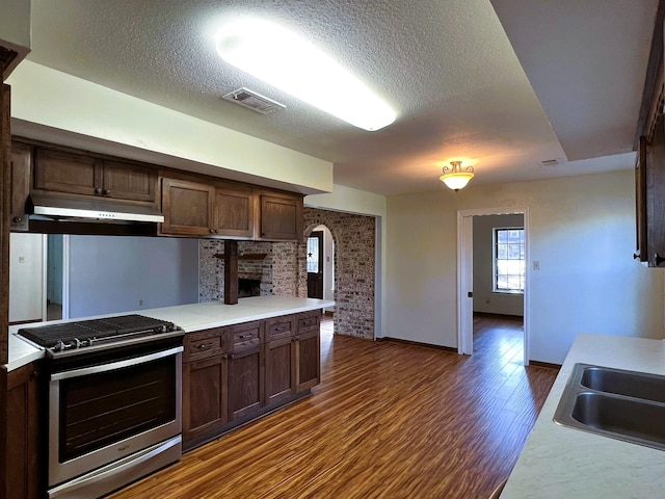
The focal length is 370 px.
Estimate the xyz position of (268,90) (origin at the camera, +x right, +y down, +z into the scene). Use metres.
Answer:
(-0.37, -0.92, 2.12)

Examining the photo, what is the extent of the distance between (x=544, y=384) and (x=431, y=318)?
5.95ft

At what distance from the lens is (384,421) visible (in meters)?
3.18

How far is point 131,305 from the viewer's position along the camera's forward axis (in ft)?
22.9

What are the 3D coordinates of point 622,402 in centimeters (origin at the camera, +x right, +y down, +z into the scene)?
(115, 61, 145)

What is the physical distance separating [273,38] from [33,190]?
1.61 metres

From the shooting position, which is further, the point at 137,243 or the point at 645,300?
the point at 137,243

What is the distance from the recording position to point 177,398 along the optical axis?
254cm

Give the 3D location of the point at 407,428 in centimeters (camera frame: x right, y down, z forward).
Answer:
(63, 150, 304)

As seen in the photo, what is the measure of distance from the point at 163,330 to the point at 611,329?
15.6ft

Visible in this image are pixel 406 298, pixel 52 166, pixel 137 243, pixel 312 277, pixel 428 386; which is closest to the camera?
pixel 52 166

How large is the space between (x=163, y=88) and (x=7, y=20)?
1.00 metres

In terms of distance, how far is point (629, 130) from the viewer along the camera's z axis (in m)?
2.04

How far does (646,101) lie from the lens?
162 cm

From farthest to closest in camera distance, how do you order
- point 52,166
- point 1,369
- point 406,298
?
point 406,298
point 52,166
point 1,369

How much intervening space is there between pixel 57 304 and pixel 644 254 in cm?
929

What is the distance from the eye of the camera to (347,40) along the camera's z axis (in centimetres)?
161

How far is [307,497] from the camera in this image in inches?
85.8

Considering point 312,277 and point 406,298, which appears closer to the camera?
point 406,298

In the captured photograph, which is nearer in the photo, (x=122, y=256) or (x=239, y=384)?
(x=239, y=384)

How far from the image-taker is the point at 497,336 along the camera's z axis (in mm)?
6531

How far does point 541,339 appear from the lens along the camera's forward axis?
4.70 meters

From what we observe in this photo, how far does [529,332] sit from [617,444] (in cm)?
404
